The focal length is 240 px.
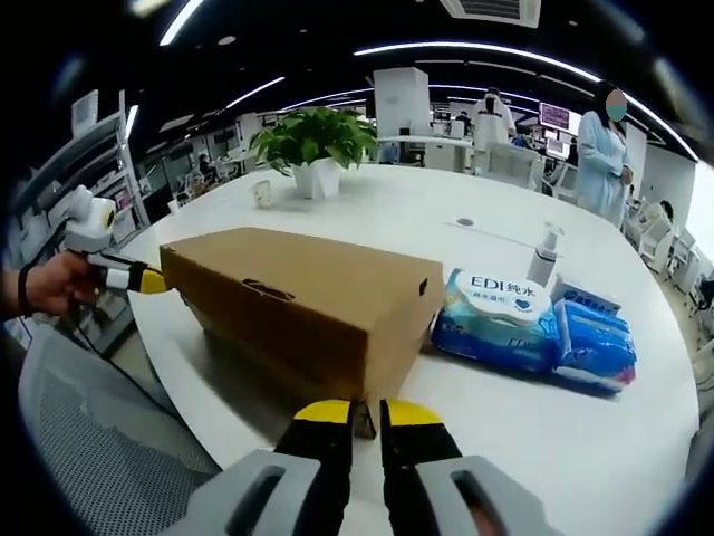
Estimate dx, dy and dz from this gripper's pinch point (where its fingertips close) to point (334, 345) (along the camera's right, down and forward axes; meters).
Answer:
(-0.026, -0.029, -0.025)

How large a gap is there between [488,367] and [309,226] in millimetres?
467

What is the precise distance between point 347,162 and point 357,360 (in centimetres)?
66.5

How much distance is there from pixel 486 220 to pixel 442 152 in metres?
2.705

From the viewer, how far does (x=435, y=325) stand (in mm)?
228

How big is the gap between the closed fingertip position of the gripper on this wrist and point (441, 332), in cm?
11.5

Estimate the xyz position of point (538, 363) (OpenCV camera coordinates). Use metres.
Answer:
(0.178, 0.079, 0.188)

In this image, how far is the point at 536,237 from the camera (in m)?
0.441

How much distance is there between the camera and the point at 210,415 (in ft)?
0.611

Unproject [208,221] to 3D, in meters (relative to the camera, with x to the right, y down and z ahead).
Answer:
(-0.581, -0.242, 0.693)

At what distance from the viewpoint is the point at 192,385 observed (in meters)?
0.214

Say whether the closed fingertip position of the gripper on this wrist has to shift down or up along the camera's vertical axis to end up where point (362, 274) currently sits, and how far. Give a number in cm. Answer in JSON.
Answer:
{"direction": "up", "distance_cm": 6.4}

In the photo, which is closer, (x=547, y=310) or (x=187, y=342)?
(x=547, y=310)

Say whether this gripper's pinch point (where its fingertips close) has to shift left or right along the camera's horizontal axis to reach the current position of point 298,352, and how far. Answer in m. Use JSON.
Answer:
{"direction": "left", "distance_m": 0.048}

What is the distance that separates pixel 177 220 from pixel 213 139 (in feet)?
18.895

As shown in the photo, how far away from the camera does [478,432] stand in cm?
16.7

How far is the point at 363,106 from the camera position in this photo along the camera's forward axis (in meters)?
4.637

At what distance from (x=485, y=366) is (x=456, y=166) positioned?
321.9cm

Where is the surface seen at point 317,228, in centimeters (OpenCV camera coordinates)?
(-11.2, -13.4, 51.2)

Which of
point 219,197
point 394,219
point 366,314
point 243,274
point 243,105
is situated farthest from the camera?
point 243,105

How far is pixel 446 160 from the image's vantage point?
2.615 meters

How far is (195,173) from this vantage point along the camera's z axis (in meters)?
3.794

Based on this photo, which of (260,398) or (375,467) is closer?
(375,467)

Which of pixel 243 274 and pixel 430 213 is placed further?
pixel 430 213

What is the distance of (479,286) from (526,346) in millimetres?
81

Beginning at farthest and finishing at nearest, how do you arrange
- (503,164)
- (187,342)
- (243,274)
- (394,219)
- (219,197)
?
(503,164)
(219,197)
(394,219)
(187,342)
(243,274)

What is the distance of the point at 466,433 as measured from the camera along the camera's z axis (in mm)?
169
